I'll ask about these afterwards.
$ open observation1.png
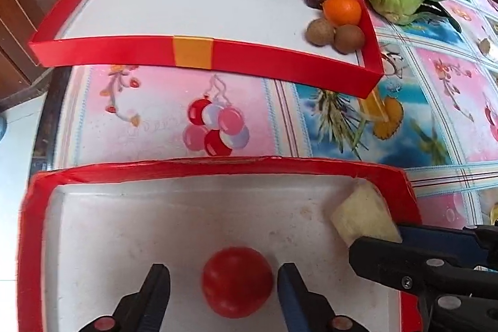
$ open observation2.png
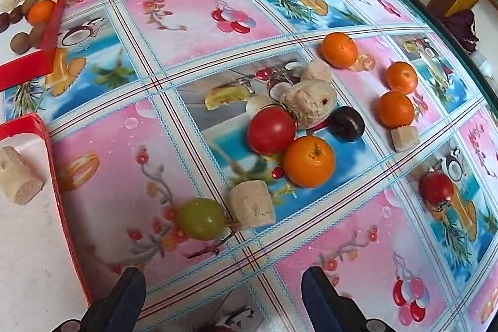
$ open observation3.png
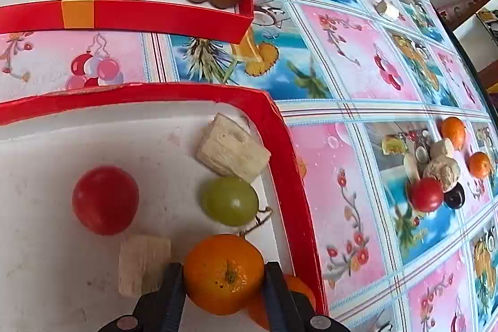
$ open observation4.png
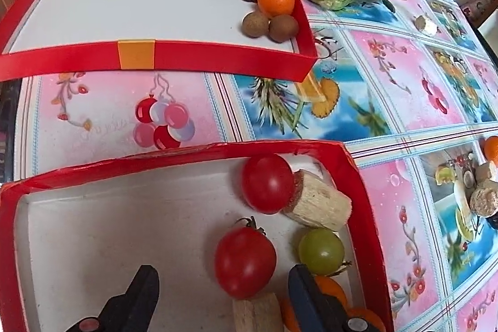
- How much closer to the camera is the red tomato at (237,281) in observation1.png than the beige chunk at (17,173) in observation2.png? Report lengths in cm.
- 3.2cm
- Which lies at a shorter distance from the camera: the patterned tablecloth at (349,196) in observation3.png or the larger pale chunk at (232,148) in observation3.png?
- the larger pale chunk
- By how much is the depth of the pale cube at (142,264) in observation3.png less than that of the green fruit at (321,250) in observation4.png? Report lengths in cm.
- 2.2cm
